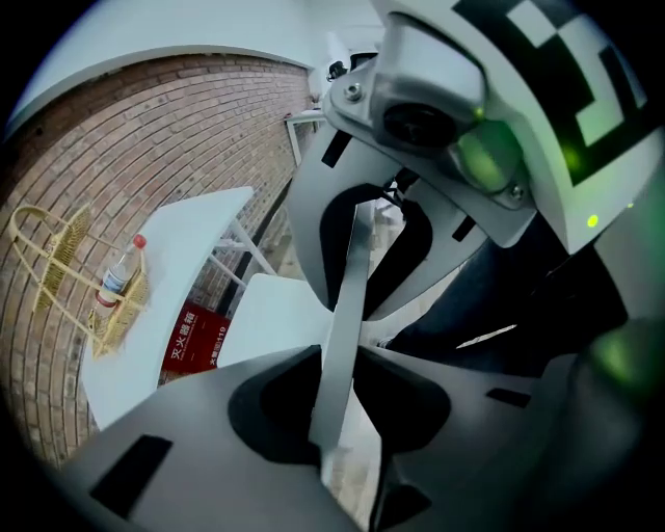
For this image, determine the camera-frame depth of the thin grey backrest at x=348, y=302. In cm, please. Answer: 8.4 cm
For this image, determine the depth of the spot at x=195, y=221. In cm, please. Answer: 32.6 cm
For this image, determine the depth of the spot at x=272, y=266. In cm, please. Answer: 116.1 cm
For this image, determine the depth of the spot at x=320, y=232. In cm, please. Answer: 10.3 cm
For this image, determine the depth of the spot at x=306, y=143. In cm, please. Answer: 186.6 cm
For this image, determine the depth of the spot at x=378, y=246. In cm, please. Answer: 117.9 cm
